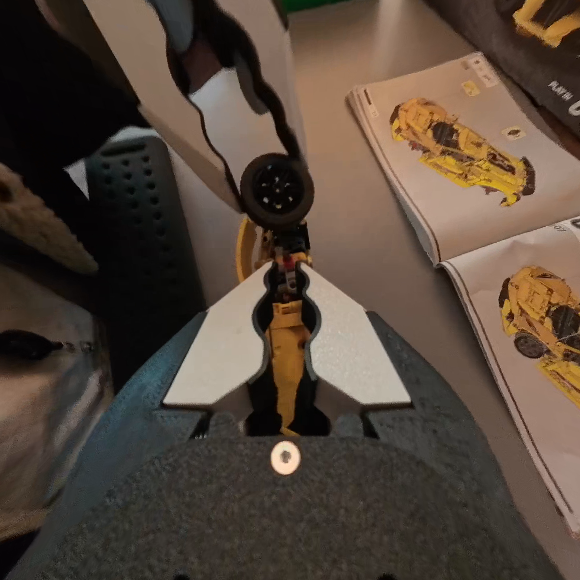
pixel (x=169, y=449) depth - 51 millimetres
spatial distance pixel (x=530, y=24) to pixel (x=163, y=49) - 435 millimetres
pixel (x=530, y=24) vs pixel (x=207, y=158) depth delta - 163 millimetres
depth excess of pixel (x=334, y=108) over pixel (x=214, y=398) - 270 millimetres
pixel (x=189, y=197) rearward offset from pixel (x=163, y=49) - 206 millimetres
